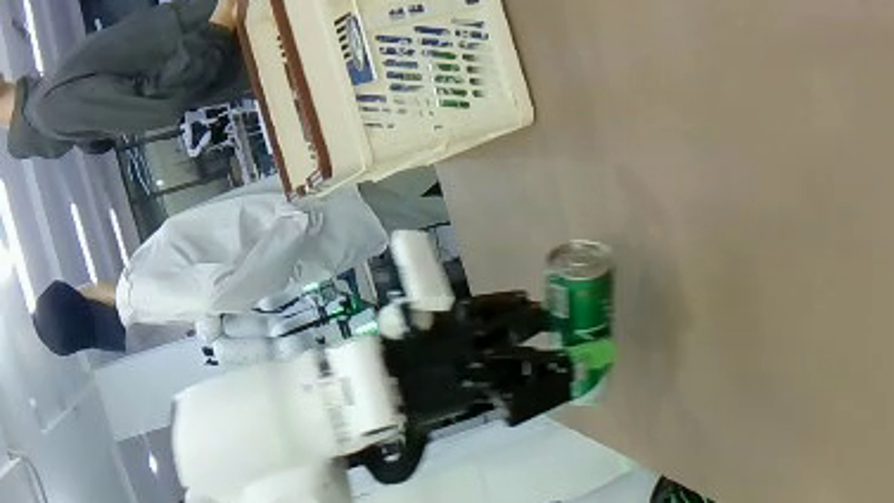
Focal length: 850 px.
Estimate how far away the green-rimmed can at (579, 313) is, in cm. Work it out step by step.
Physical size: about 12.6 cm
Edge pixels: (579, 240), (579, 399)
Size in pixels = 399 - 240 = 159 px
Distance from the camera = focal length * physical size / size in pixels = 850 * 12.6 / 159 = 67.4 cm
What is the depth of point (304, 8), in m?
0.686
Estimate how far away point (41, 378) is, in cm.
438.0
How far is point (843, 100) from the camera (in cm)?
38.5
